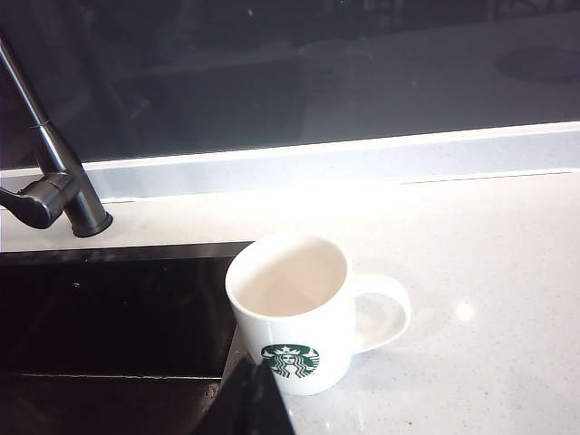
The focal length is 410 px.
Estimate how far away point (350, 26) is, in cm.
42.7
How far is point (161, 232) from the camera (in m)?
0.496
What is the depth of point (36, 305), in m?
0.434
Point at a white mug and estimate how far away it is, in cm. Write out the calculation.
Pixel: (293, 289)
Opposite edges: (265, 237), (352, 355)
Apparent size = √((352 - 265)² + (355 - 237)²) = 147 px
True size ≈ 10.6 cm
Distance from the camera = focal length × true size / apparent size = 410 × 10.6 / 147 = 29.6 cm
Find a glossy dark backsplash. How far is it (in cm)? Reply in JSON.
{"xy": [138, 79], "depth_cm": 48.1}
